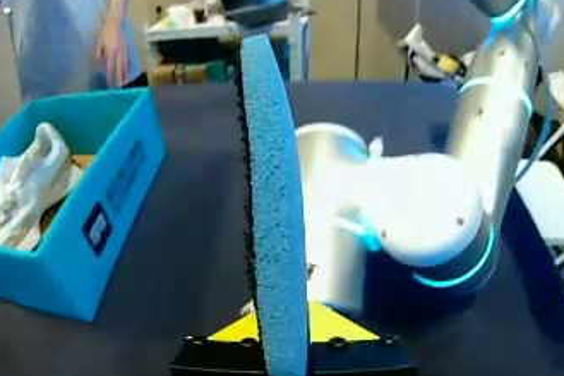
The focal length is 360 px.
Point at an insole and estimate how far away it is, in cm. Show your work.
Pixel: (268, 174)
Edge pixels: (256, 302), (308, 299)
Apparent size = sqrt((308 - 256)^2 + (302 - 299)^2) = 52 px
Actual size: about 1.1 cm
Distance from the camera = focal length * actual size / apparent size = 360 * 1.1 / 52 = 7.6 cm
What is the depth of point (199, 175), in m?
0.617
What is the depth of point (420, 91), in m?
0.856
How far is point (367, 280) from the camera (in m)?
0.439
